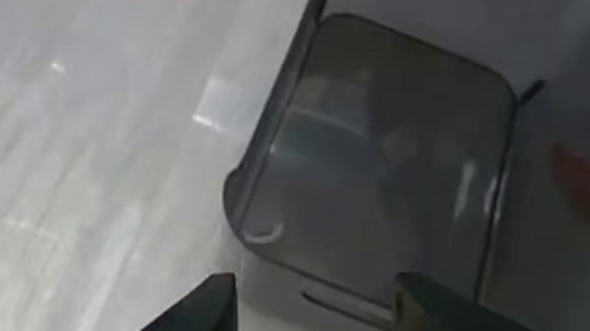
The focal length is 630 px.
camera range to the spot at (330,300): 22.6 cm
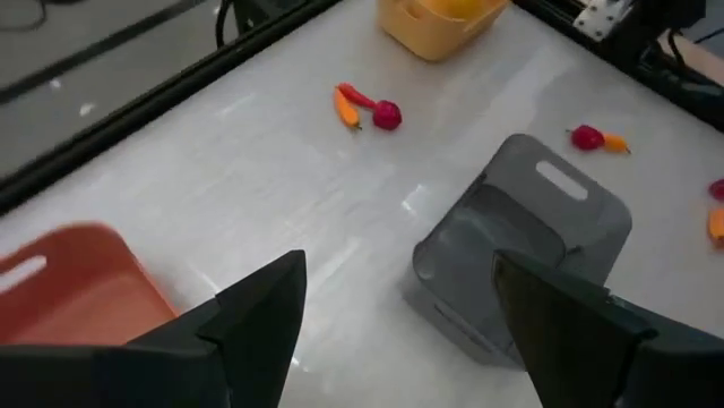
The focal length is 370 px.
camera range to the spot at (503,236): 39.8 cm
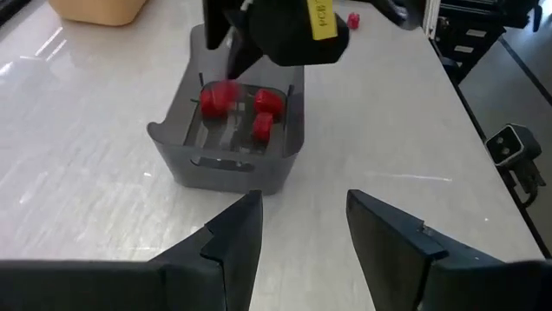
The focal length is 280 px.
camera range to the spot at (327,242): 28.1 cm
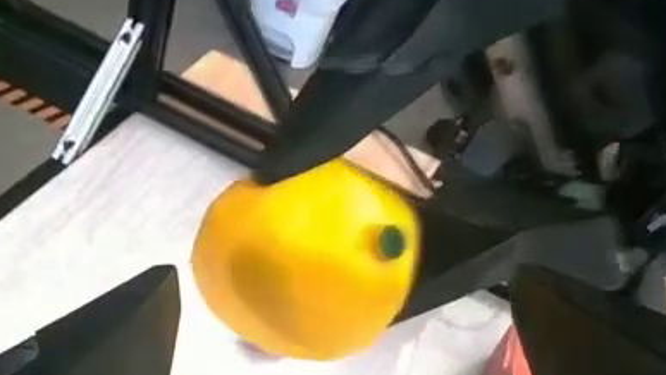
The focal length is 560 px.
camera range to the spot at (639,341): 7.8 cm
